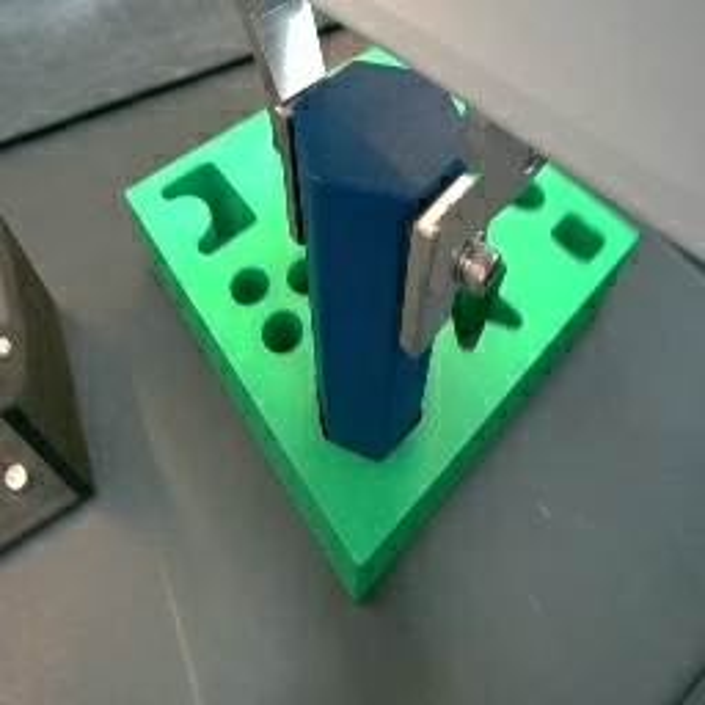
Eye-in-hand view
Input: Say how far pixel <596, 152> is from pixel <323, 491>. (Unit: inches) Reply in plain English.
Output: Taking depth into account, pixel <596, 152> and pixel <323, 491> are 5.8 inches apart.
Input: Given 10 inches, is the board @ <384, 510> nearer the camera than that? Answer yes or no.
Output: yes
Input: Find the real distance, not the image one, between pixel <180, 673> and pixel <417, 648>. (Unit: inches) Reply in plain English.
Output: As the crow flies, pixel <180, 673> to pixel <417, 648> is 4.4 inches.
